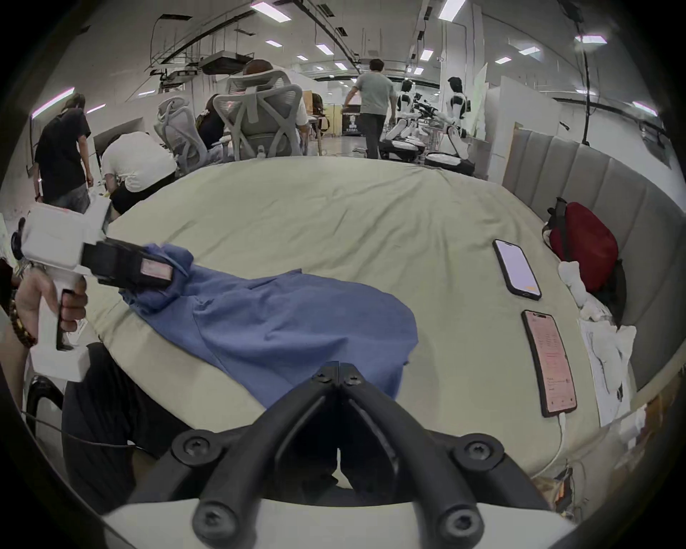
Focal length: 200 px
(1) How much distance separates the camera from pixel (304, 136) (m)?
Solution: 1.229
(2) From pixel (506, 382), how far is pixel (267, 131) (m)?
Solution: 1.441
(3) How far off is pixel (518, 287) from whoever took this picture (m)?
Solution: 0.259
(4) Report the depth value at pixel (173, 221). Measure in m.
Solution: 0.445
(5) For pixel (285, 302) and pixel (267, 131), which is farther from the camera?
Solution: pixel (267, 131)
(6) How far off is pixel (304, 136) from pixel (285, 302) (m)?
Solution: 1.461
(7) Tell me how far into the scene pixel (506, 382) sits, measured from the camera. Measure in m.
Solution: 0.159
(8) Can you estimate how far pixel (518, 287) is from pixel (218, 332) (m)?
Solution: 0.435
